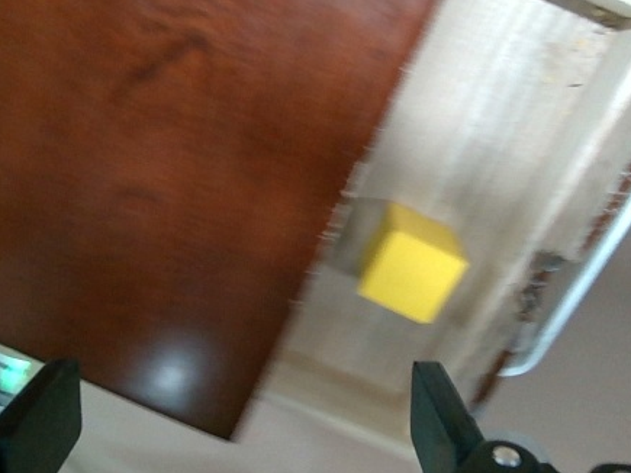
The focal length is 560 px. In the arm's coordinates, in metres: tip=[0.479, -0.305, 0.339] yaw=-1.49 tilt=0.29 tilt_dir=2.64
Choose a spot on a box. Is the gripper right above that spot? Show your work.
Box: pixel (176, 99)
Where the gripper would land: (303, 197)
Offset right in the image ≈ -0.065 m
Offset up in the image ≈ 0.051 m
Image right, in the arm's axes = (cos(yaw), sin(yaw)) = (cos(-1.49), sin(-1.49)) = (0.081, -0.997)
Image up, in the arm's axes = (-sin(yaw), cos(yaw)) = (0.997, 0.081)
Move = offset right * image right + offset up * image up = -0.065 * (0.081, -0.997) + 0.051 * (0.997, 0.081) = (0.046, 0.069) m
Goal = tip + move = (0.479, -0.305) + (0.046, 0.069) = (0.525, -0.236) m
Distance to move = sqrt(0.046^2 + 0.069^2) = 0.083 m
Lined up (within 0.02 m)? 0.083 >= 0.02, so no
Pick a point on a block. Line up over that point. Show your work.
Block: pixel (409, 267)
Where the gripper would land: (303, 197)
Offset right in the image ≈ 0.059 m
Offset up in the image ≈ -0.061 m
Image right, in the arm's axes = (cos(yaw), sin(yaw)) = (cos(-1.49), sin(-1.49)) = (0.081, -0.997)
Image up, in the arm's axes = (-sin(yaw), cos(yaw)) = (0.997, 0.081)
Move = offset right * image right + offset up * image up = 0.059 * (0.081, -0.997) + (-0.061) * (0.997, 0.081) = (-0.056, -0.064) m
Goal = tip + move = (0.479, -0.305) + (-0.056, -0.064) = (0.423, -0.369) m
Distance to move = sqrt((-0.056)^2 + (-0.064)^2) = 0.085 m
Lined up to begin with (within 0.02 m)? 0.085 >= 0.02, so no
